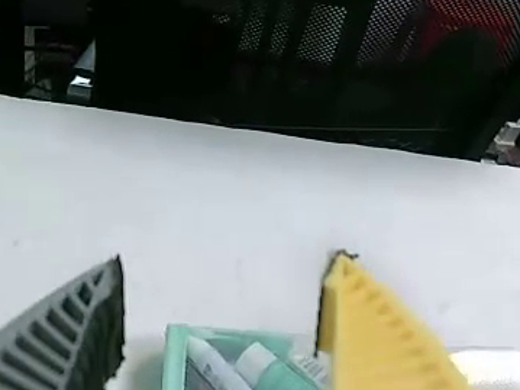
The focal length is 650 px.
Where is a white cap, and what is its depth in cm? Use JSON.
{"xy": [255, 358], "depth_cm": 29.8}
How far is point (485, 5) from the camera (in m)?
0.58
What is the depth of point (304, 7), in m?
0.59
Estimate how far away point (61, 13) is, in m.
1.70
